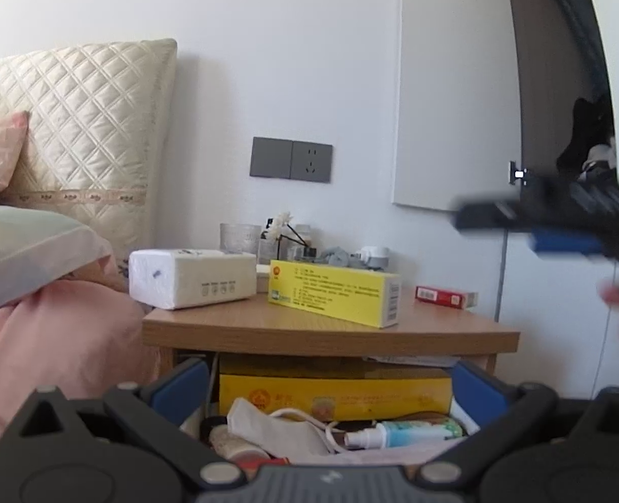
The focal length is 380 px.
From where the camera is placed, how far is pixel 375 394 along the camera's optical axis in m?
0.38

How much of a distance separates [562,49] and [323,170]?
2.849 ft

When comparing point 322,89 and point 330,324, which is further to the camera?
point 322,89

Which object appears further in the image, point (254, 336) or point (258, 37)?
point (258, 37)

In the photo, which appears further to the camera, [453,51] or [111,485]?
[453,51]

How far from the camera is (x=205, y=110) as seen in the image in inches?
29.35

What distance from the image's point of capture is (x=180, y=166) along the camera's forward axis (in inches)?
29.31

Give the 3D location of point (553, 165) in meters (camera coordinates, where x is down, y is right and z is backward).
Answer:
(-0.248, 0.661, -0.848)

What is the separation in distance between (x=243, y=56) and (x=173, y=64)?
0.16 metres

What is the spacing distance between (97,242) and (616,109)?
0.89m

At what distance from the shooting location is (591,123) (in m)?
0.77

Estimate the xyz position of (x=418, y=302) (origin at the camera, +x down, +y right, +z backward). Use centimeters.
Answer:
(7.5, 16.2, -53.7)

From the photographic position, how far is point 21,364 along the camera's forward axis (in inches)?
9.53

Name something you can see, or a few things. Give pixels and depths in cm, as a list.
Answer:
- white tissue pack [193, 278]: 37.7 cm
- red pack [446, 297]: 51.6 cm
- spray bottle [403, 435]: 34.3 cm
- long yellow box [335, 293]: 39.4 cm
- wooden nightstand [332, 334]: 34.1 cm

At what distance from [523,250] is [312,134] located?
0.56 meters

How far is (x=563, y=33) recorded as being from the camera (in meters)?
0.83

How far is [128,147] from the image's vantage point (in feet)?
1.99

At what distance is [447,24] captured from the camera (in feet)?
2.57
